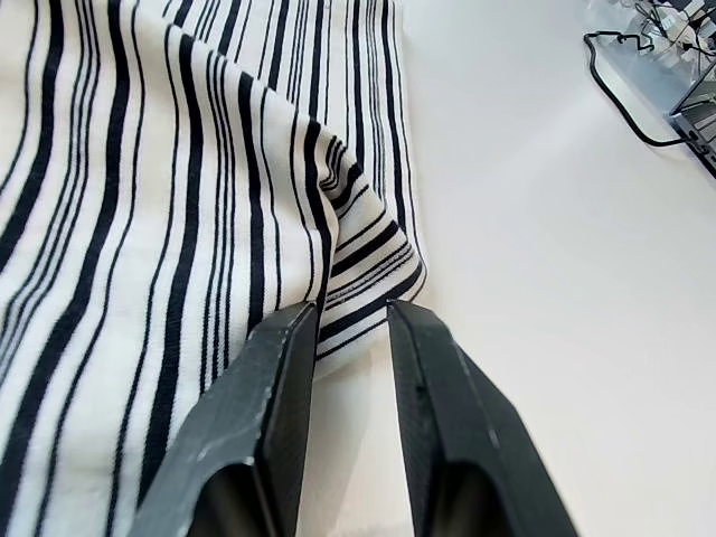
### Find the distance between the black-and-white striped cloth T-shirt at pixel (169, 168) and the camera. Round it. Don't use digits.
ten centimetres

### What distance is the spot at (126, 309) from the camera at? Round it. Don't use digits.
eight centimetres

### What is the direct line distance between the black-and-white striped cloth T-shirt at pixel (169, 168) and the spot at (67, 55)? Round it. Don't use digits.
four centimetres

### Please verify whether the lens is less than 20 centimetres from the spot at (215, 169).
yep

